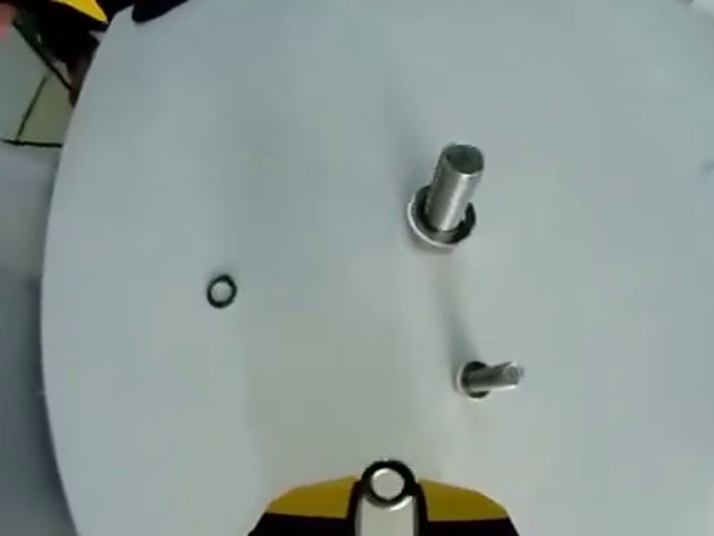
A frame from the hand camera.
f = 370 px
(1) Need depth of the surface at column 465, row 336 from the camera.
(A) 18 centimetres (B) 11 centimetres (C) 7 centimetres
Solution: A
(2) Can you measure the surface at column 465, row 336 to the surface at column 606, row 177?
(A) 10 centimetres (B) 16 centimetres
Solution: B
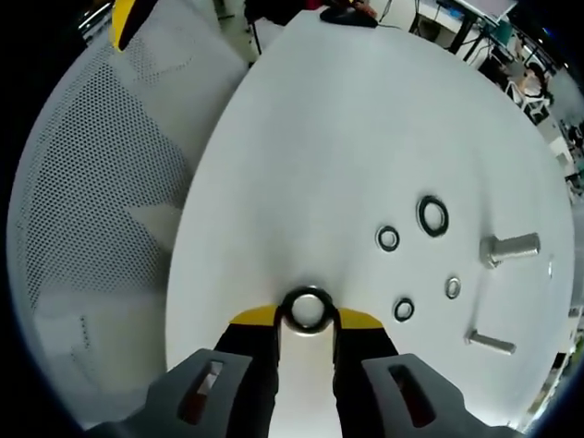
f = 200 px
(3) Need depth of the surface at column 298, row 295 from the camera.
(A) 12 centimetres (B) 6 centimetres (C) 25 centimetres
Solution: A
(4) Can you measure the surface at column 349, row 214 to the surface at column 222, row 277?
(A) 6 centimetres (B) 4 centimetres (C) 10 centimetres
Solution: C
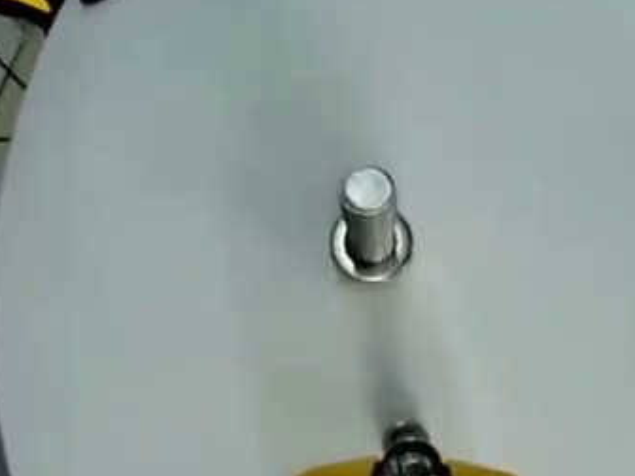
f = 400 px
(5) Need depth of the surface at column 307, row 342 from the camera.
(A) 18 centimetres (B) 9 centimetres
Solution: A
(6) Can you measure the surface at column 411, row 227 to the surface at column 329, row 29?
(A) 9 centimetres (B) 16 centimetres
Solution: B
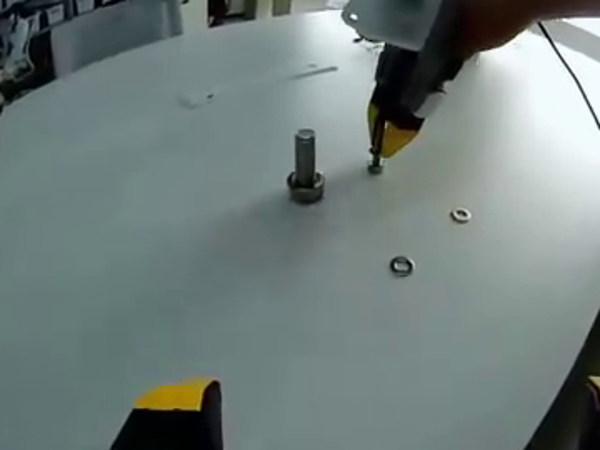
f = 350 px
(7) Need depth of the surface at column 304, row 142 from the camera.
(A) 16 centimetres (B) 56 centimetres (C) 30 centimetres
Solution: C
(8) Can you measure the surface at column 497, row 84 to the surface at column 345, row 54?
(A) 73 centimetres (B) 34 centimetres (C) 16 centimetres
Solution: B
